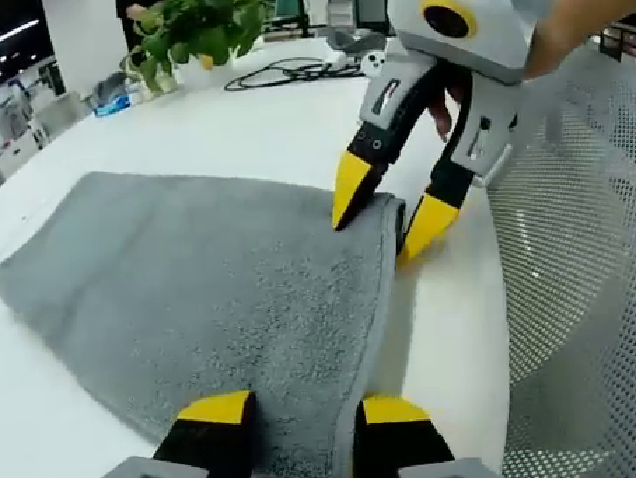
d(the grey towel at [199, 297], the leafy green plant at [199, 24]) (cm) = 64.4
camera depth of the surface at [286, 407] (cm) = 10.7
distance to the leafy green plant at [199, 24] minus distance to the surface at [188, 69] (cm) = -11.6
